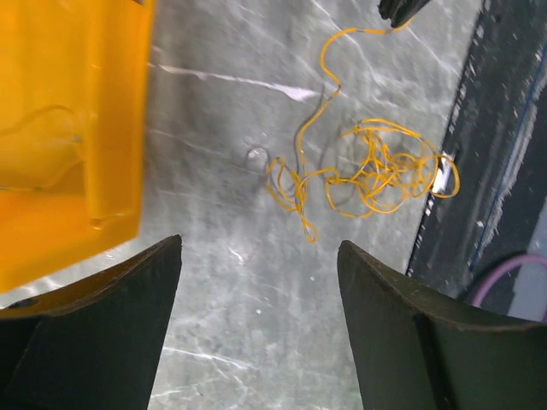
[INFO] the spot at pixel column 466, row 239 depth: 270 mm
[INFO] depth reading for the spot at pixel column 407, row 129: 225 mm
[INFO] camera-nearest of the spot at pixel column 375, row 316 and the spot at pixel column 543, row 217: the spot at pixel column 375, row 316
[INFO] depth to the spot at pixel column 395, row 102: 216 mm
